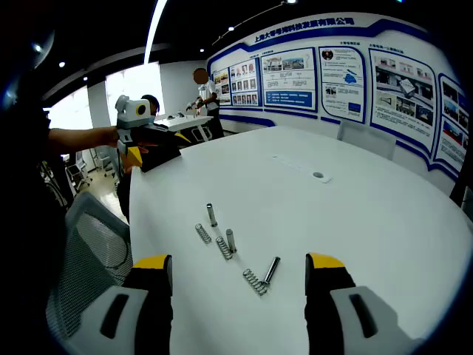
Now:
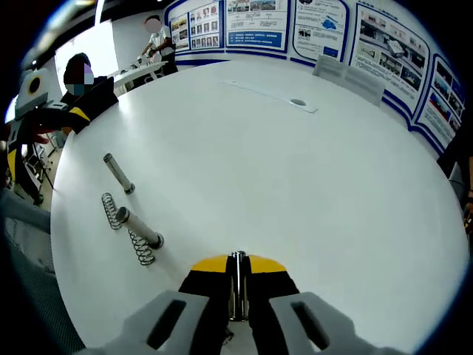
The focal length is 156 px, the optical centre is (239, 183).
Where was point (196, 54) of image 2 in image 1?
[237, 110]
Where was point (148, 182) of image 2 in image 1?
[226, 222]
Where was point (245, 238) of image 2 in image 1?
[277, 251]
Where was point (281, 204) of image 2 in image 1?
[296, 238]
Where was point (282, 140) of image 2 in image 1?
[302, 205]
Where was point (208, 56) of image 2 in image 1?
[248, 113]
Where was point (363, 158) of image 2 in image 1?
[355, 212]
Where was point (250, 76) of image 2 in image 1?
[286, 149]
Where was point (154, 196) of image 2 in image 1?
hidden
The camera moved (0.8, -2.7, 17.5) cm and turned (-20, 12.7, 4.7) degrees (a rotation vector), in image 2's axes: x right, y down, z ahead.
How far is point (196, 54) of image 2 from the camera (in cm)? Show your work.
Same point in image 1: (237, 110)
Lens distortion: too large to triangulate
Estimated depth ≈ 250.7 cm
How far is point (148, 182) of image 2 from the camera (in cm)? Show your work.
Same point in image 1: (226, 222)
Lens distortion: too large to triangulate
Estimated depth ≈ 17.1 cm
